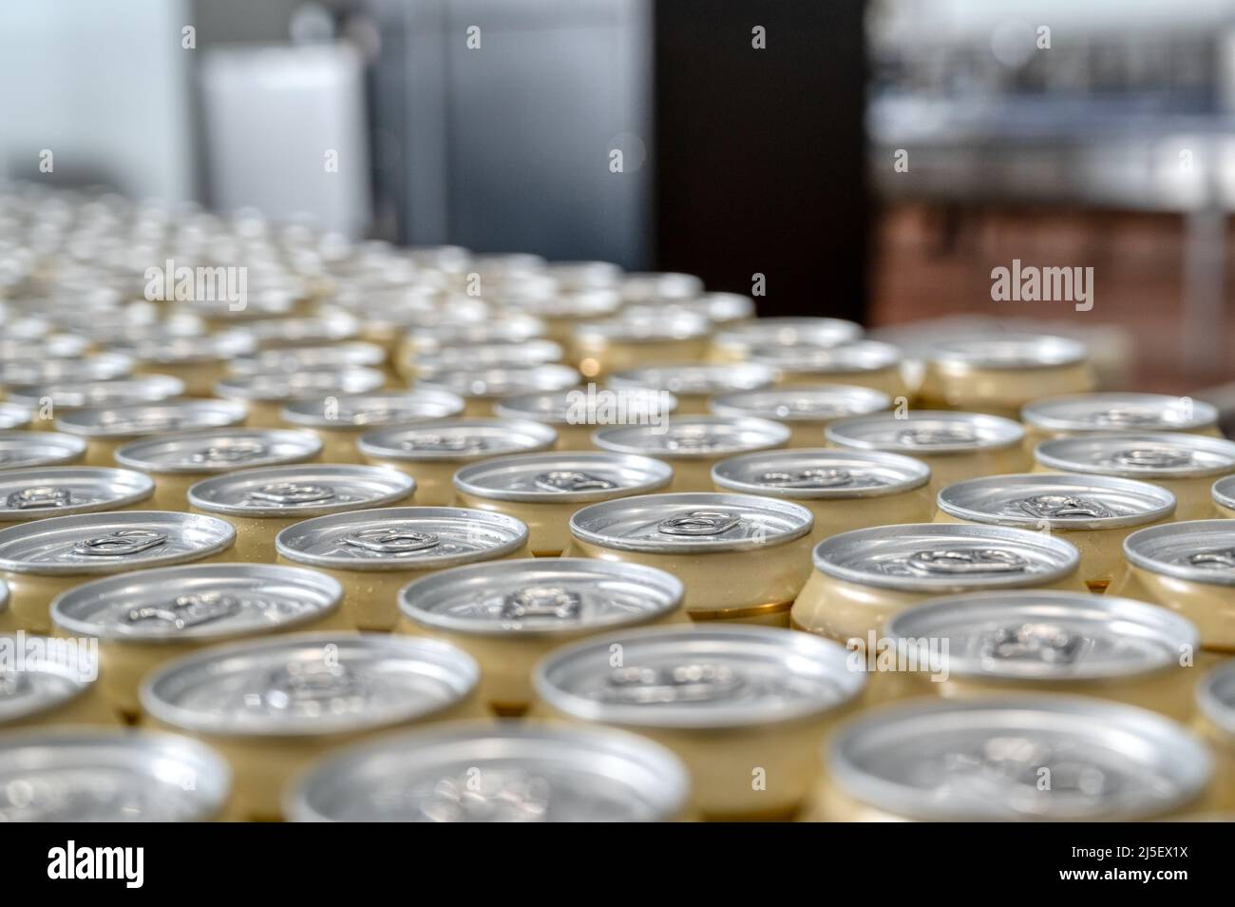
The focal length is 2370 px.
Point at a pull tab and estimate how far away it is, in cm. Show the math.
Position in the image: (674, 684)
Edge pixels: (608, 687), (745, 681)
Span in pixels = sqrt((745 - 608)**2 + (687 - 681)**2) = 137 px
Real span ~ 2.1 cm
Distance from the camera = focal length * real span / span in pixels = 2370 * 2.1 / 137 = 36.3 cm
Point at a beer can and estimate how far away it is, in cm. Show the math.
Position in the image: (495, 776)
Edge pixels: (292, 791), (688, 776)
Span in pixels = sqrt((688 - 292)**2 + (791 - 776)**2) = 396 px
Real span ~ 5.6 cm
Distance from the camera = focal length * real span / span in pixels = 2370 * 5.6 / 396 = 33.5 cm
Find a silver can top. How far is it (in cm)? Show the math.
Position in the image: (309, 685)
Edge pixels: (141, 695), (480, 672)
Span in pixels = sqrt((480 - 141)**2 + (695 - 672)**2) = 340 px
Real span ~ 5.3 cm
Distance from the camera = focal length * real span / span in pixels = 2370 * 5.3 / 340 = 36.9 cm
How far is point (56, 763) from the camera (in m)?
0.346
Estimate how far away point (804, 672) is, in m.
0.373
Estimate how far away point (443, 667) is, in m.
0.372
